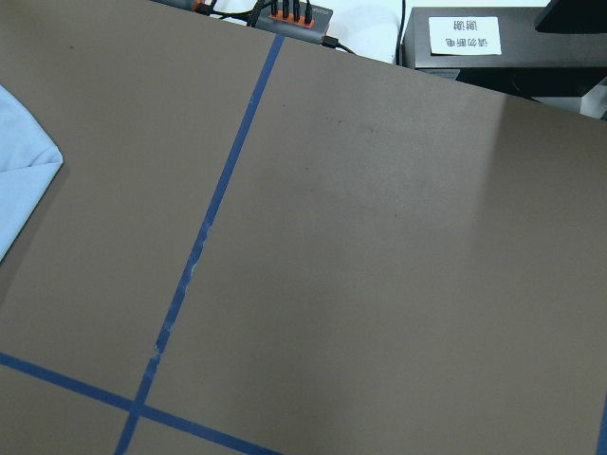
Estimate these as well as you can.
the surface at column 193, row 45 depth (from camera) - 478 millimeters
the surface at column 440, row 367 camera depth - 399 millimeters
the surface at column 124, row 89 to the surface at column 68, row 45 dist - 88 millimeters
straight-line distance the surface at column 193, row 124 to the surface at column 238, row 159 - 63 millimeters
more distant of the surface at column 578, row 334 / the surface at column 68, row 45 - the surface at column 68, row 45
